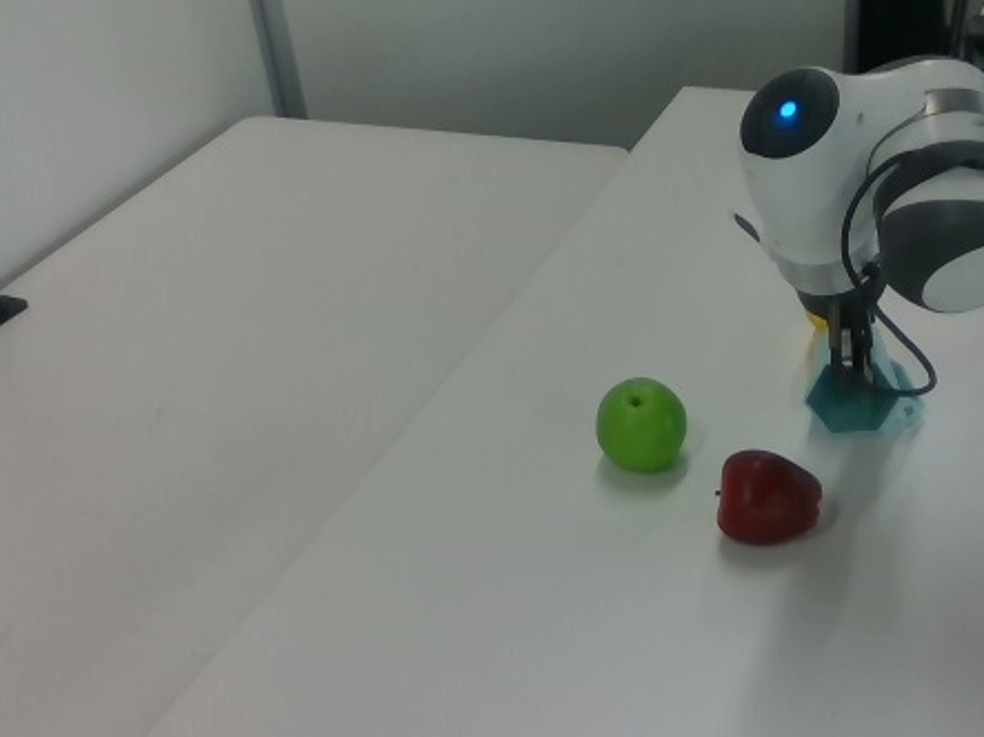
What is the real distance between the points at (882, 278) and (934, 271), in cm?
19.3
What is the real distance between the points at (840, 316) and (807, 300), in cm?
2.9
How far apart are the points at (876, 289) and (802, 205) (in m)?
0.16
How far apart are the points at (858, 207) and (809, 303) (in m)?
0.13
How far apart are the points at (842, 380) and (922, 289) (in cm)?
23.6
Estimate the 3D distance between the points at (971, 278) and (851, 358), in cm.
22.8
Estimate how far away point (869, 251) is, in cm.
100.3
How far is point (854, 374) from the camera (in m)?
1.10
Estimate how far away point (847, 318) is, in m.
1.08
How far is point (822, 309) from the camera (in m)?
1.07
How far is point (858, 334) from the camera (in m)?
1.10
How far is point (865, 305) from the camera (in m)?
1.07
